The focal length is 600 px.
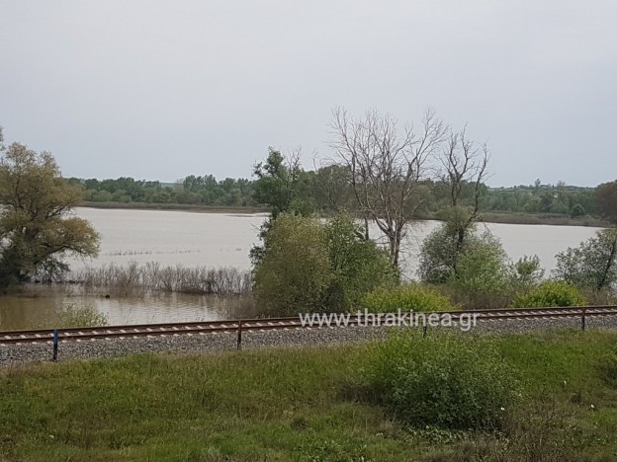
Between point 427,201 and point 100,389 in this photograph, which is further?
point 427,201

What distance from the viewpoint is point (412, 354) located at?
12.1 meters

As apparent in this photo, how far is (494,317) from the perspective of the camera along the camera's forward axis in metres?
19.9

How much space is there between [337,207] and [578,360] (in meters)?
23.5

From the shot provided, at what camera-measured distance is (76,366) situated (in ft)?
40.6

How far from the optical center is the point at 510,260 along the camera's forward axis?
38781 millimetres

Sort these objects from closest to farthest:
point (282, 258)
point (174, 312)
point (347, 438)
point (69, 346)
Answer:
1. point (347, 438)
2. point (69, 346)
3. point (282, 258)
4. point (174, 312)

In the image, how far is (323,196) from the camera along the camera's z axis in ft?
145

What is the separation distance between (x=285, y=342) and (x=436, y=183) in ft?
106

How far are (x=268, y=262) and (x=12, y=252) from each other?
1064 inches

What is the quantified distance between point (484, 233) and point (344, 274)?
622 inches

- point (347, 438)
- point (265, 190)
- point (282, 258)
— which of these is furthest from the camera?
point (265, 190)

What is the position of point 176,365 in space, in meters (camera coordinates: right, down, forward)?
(-2.81, 2.87, 12.88)

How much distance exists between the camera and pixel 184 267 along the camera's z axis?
153 ft

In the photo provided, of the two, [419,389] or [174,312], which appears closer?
[419,389]

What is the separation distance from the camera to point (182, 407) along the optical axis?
11398mm

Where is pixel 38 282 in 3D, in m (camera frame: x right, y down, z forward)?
(-21.53, 4.13, 48.16)

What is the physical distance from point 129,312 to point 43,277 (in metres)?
17.6

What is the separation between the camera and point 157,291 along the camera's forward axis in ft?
142

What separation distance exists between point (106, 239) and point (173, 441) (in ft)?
175

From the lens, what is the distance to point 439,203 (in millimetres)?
45656

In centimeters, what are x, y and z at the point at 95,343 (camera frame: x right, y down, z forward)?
(-505, 266, 1434)

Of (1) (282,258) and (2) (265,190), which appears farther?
(2) (265,190)
